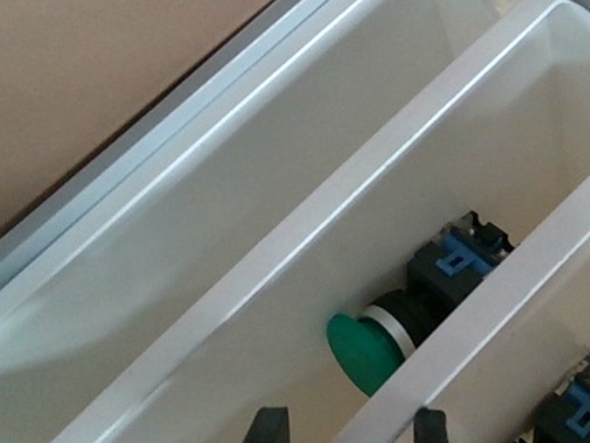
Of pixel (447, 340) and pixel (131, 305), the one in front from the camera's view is pixel (447, 340).
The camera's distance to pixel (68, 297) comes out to 24.1 cm.
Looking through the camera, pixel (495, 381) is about 17.9 cm away.
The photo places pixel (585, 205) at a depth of 16.9 cm.
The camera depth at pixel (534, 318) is 17.2 cm.
